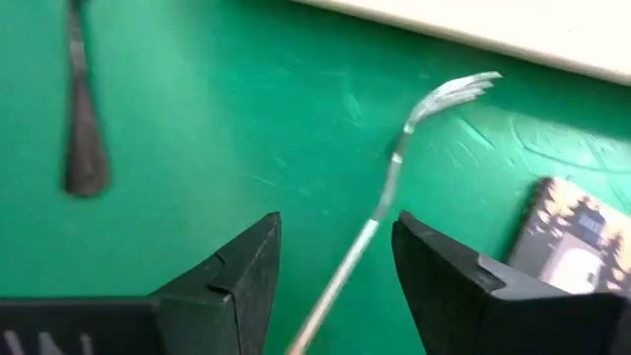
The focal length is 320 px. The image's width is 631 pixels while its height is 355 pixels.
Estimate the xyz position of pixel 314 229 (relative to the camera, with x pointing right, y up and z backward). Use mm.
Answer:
(0, -23, -134)

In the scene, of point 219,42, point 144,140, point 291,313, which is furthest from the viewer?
point 219,42

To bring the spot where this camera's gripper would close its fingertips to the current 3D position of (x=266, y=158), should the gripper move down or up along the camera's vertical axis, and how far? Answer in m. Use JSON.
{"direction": "up", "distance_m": 0.026}

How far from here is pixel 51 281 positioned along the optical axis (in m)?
0.121

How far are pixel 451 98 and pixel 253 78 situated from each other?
0.098 metres

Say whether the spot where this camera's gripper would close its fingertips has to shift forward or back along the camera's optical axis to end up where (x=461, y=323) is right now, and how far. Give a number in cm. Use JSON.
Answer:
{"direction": "back", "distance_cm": 4.2}

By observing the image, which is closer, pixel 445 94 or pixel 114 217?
pixel 114 217

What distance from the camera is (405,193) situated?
5.60 inches

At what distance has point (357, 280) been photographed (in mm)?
128

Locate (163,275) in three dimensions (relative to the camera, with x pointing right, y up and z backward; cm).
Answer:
(-5.9, -3.9, -12.5)

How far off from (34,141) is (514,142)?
0.220m

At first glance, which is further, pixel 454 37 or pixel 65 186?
pixel 454 37

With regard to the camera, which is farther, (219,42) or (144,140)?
(219,42)

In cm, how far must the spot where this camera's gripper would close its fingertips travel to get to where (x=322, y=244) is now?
2.6

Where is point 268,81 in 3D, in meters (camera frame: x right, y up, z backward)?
(-0.022, 0.046, -0.157)

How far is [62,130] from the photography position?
0.142 m

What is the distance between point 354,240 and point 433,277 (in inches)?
2.23

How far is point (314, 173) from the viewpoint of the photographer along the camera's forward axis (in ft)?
0.468

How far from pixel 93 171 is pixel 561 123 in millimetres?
222

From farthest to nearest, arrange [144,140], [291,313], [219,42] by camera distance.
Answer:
[219,42] > [144,140] > [291,313]

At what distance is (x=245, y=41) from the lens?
0.164 metres

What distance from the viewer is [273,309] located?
122 mm

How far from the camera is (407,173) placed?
146mm

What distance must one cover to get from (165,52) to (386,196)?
0.129 meters

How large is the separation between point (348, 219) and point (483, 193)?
0.064 meters

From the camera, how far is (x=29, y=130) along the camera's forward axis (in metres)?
0.141

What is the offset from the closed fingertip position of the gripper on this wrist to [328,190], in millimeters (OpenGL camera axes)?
(-4, 12, -31)
